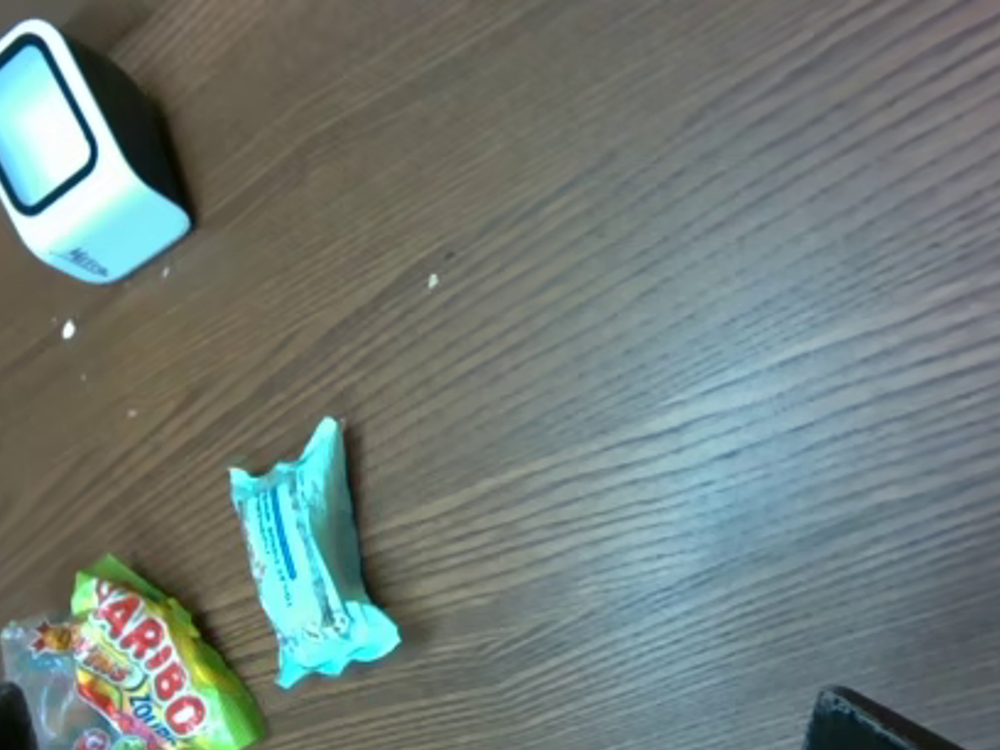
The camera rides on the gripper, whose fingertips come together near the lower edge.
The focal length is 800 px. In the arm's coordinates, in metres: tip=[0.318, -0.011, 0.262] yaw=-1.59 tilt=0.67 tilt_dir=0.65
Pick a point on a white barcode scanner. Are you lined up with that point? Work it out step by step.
White barcode scanner: pixel (64, 131)
Going straight down, the gripper lands at: (697, 569)
Offset right in the picture ≈ -0.323 m
Offset up in the picture ≈ 0.233 m
Picture right, in the arm's axes = (cos(yaw), sin(yaw)) = (cos(-1.59), sin(-1.59)) = (-0.019, -1.000)
Picture up, in the arm's axes = (-sin(yaw), cos(yaw)) = (1.000, -0.019)
Move = offset right × picture right + offset up × picture up = -0.323 × (-0.019, -1.000) + 0.233 × (1.000, -0.019) = (0.239, 0.319) m
Goal = tip + move = (0.318, -0.011) + (0.239, 0.319) = (0.557, 0.308) m
Length of the move = √(0.239² + 0.319²) = 0.399 m
Lined up (within 0.02 m)? 0.399 ≥ 0.02, so no
